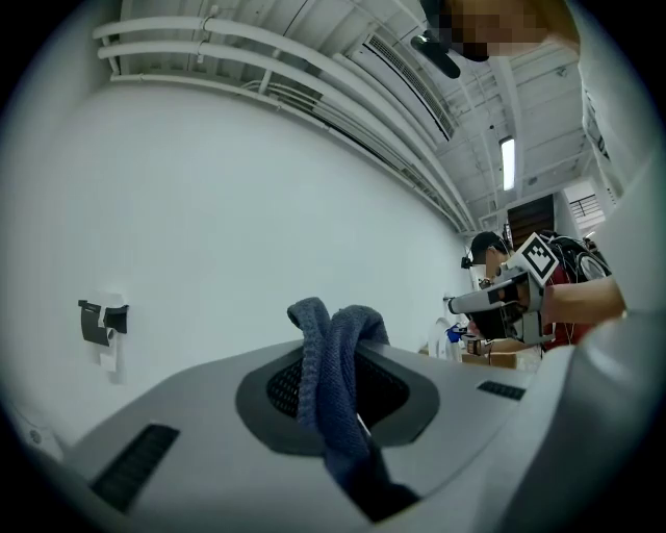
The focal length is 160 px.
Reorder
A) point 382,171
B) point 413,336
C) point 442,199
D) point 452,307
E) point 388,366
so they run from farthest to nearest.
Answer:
1. point 442,199
2. point 382,171
3. point 413,336
4. point 452,307
5. point 388,366

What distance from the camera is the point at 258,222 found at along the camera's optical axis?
0.689 meters

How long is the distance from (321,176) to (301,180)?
0.597 feet

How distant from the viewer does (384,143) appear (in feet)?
4.372

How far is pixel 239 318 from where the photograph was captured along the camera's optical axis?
21.85 inches

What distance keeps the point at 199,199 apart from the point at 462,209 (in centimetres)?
377.0

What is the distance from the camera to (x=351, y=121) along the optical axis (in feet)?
3.616

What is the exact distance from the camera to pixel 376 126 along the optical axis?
1.069 m

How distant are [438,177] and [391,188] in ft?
2.894

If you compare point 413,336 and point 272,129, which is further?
point 413,336

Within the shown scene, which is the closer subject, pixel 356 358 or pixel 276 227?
pixel 356 358

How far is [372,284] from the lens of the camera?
103.7 centimetres

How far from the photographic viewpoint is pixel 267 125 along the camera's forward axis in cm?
84.0

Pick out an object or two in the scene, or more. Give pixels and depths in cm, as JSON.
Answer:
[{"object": "cloth", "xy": [336, 387], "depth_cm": 7.3}]

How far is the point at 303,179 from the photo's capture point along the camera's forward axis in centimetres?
90.6

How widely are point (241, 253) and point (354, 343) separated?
666 millimetres

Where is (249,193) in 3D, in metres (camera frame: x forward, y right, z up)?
(0.688, -0.408, 0.347)

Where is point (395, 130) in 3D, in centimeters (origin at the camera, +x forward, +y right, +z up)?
(116.8, 61.0, 126.2)
